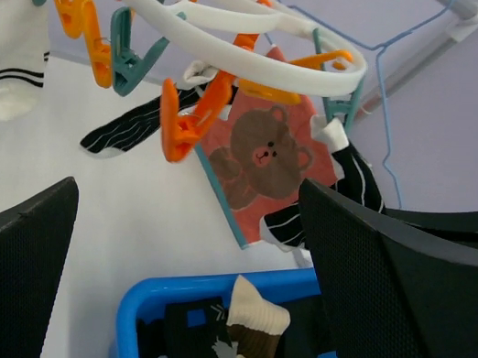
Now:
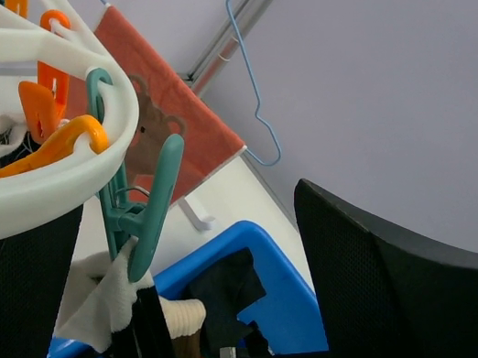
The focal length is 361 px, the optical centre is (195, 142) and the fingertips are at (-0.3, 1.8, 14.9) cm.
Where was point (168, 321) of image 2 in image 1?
[255, 312]
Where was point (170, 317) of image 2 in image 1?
[258, 309]
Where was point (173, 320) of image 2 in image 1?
[260, 312]
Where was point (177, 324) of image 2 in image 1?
[261, 318]
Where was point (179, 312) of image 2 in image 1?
[266, 310]
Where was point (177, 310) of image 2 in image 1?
[265, 307]
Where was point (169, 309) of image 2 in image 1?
[259, 302]
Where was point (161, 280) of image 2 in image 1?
[258, 278]
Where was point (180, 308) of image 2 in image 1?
[269, 307]
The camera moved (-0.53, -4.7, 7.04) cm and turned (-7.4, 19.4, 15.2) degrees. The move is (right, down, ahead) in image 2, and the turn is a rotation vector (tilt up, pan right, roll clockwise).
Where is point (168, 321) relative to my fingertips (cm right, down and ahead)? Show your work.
In image 1: (255, 312)
Lens distortion: small
Corrected for the turn = (255, 312) rotated by (7.4, -19.4, -15.2) degrees = (167, 252)
Parallax in y = 252 - 321 = -69 px
Pixels from centre = 252 - 142 = 110 px
Depth = (focal length * move down - pixels from centre * move ahead) / parallax = (361 * (-4.7) - 110 * 7.04) / (-69) = (-1696.7 - 774.4) / (-69) = -2471.1 / (-69) = 35.8 cm
Right of the camera: about -2.7 cm
Down from the camera: about 17.9 cm
From the fingertips = (right, down, depth) - fingertips = (-2.7, 17.9, 35.8) - (-0.3, 1.8, 14.9) = (-2.4, 16.1, 20.9) cm
If I closed now, would that point be between the fingertips? no
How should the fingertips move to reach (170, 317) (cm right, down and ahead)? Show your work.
In image 1: (258, 309)
Lens distortion: small
Corrected for the turn = (258, 309) rotated by (7.4, -19.4, -15.2) degrees = (169, 248)
Parallax in y = 248 - 317 = -69 px
Pixels from centre = 248 - 142 = 106 px
Depth = (focal length * move down - pixels from centre * move ahead) / parallax = (361 * (-4.7) - 106 * 7.04) / (-69) = (-1696.7 - 746.24) / (-69) = -2442.94 / (-69) = 35.4 cm
Right of the camera = (x - centre x) * depth / focal length = (170 - 195) * 35.4 / 361 = -2.5 cm
Down from the camera = (y - centre y) * depth / focal length = (317 - 142) * 35.4 / 361 = 17.2 cm
From the fingertips = (right, down, depth) - fingertips = (-2.5, 17.2, 35.4) - (-0.3, 1.8, 14.9) = (-2.2, 15.4, 20.5) cm
If I closed now, would that point be between the fingertips? no
